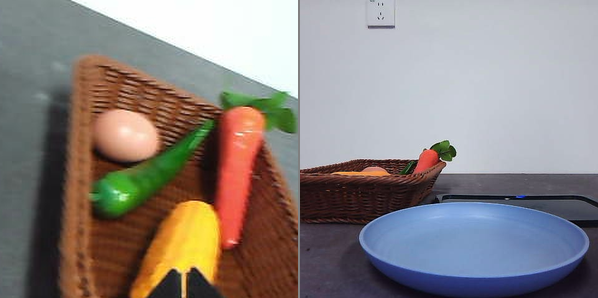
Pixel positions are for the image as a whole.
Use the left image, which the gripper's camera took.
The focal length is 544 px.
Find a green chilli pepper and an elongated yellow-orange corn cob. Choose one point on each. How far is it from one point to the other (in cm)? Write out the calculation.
Green chilli pepper: at (142, 178), depth ≈ 41.1 cm
Elongated yellow-orange corn cob: at (178, 252), depth ≈ 33.9 cm
Difference in the image plane ≈ 5.1 cm
Depth difference = 41.1 - 33.9 = 7.2 cm
Distance = √(difference in the image plane² + depth difference²) = √(5.1² + 7.2²) = 8.8 cm
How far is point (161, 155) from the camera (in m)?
0.46
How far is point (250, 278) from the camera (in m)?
0.42
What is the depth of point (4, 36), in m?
0.58
